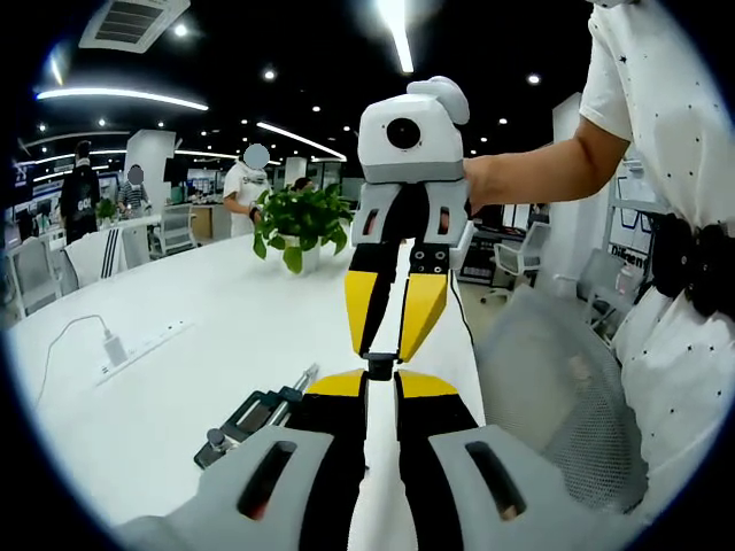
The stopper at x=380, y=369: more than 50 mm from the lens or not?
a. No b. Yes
b
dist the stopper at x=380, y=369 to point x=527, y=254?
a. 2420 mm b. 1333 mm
a
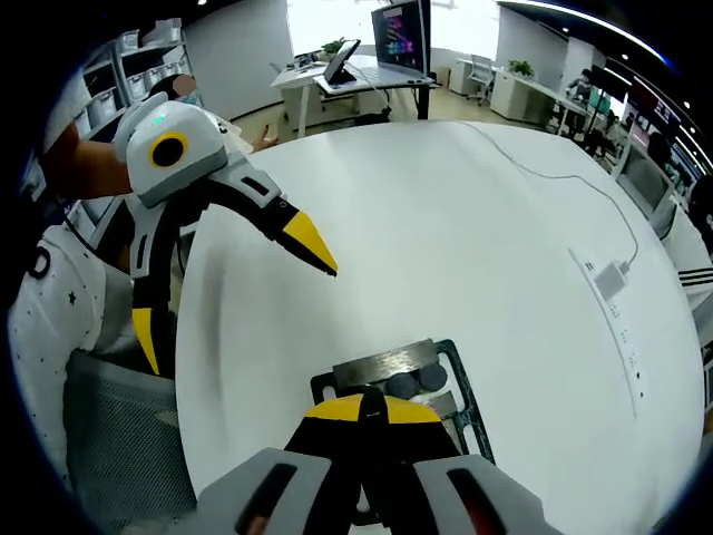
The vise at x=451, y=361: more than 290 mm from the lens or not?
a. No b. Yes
a
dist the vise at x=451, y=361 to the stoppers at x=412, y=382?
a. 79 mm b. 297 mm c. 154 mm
a
